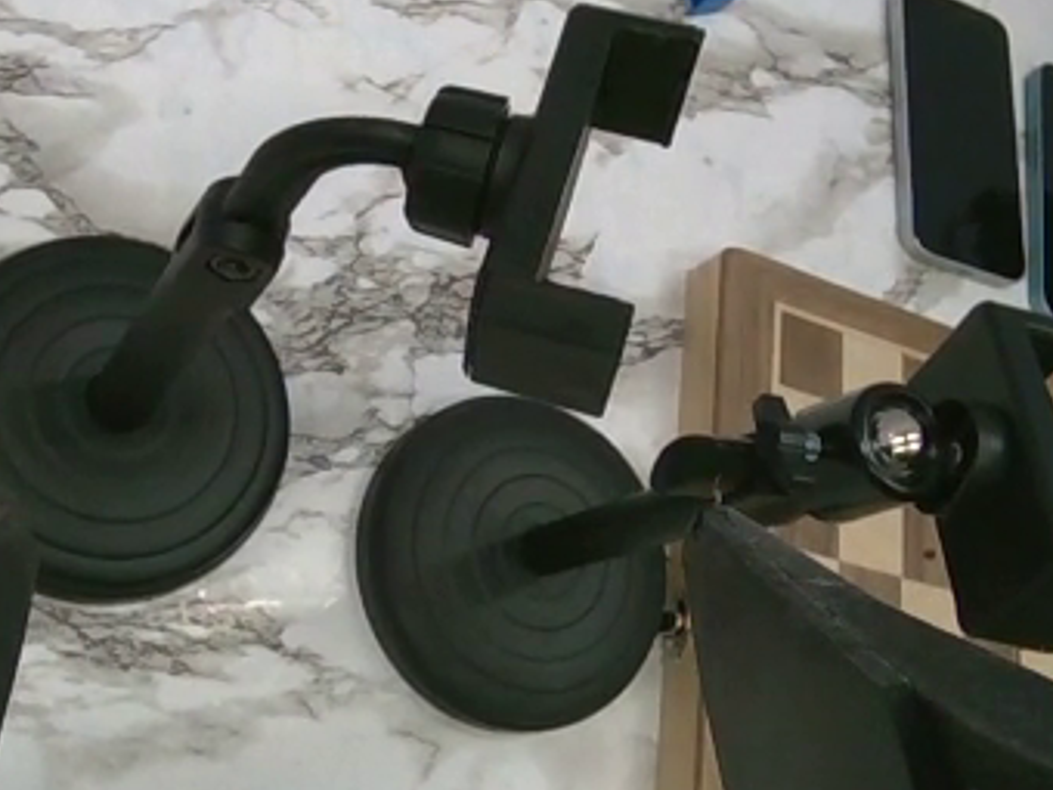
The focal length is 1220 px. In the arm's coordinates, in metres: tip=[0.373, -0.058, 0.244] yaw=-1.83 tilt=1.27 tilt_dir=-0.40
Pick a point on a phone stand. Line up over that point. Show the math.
Phone stand: at (100, 395)
Going straight down, the gripper lands at: (67, 716)
Error right in the picture ≈ -0.004 m
Error up in the picture ≈ 0.085 m
Picture right, in the arm's axes = (cos(yaw), sin(yaw)) = (cos(-1.83), sin(-1.83)) = (-0.256, -0.967)
Picture up, in the arm's axes = (-sin(yaw), cos(yaw)) = (0.967, -0.256)
Move = error right · picture right + error up · picture up = -0.004 · (-0.256, -0.967) + 0.085 · (0.967, -0.256) = (0.083, -0.018) m
Goal = tip + move = (0.373, -0.058) + (0.083, -0.018) = (0.456, -0.076) m
Length of the move = √(0.083² + (-0.018)²) = 0.085 m
Lined up before moving (within 0.02 m)? 0.085 ≥ 0.02, so no
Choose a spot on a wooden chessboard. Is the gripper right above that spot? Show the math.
Wooden chessboard: at (775, 326)
Going straight down, the gripper lands at: (67, 716)
Error right in the picture ≈ 0.245 m
Error up in the picture ≈ 0.150 m
Picture right, in the arm's axes = (cos(yaw), sin(yaw)) = (cos(-1.83), sin(-1.83)) = (-0.256, -0.967)
Picture up, in the arm's axes = (-sin(yaw), cos(yaw)) = (0.967, -0.256)
Move = error right · picture right + error up · picture up = 0.245 · (-0.256, -0.967) + 0.150 · (0.967, -0.256) = (0.082, -0.275) m
Goal = tip + move = (0.373, -0.058) + (0.082, -0.275) = (0.455, -0.333) m
Length of the move = √(0.082² + (-0.275)²) = 0.287 m
Lined up (within 0.02 m)? 0.287 ≥ 0.02, so no
